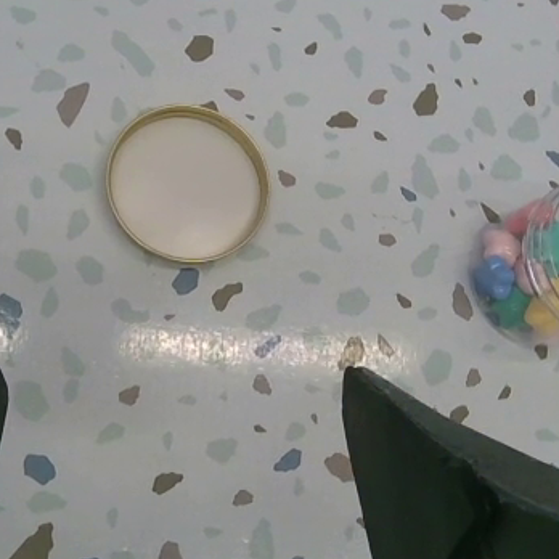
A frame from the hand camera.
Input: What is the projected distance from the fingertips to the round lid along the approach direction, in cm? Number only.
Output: 18.1
